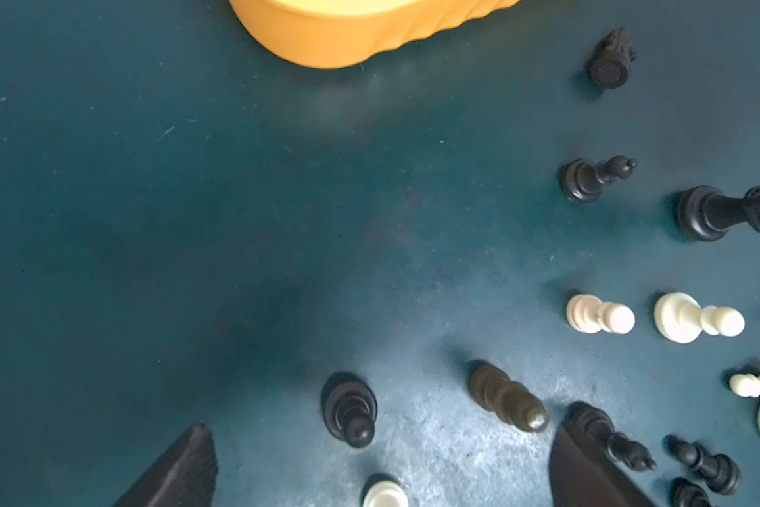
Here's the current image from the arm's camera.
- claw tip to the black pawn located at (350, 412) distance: 61 mm
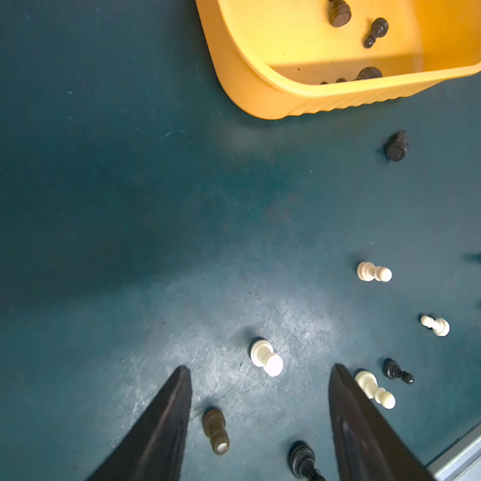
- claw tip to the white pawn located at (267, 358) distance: 87 mm
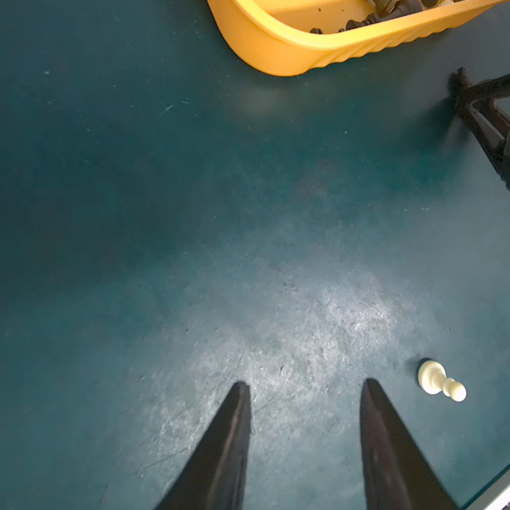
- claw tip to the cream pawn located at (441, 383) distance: 176 mm
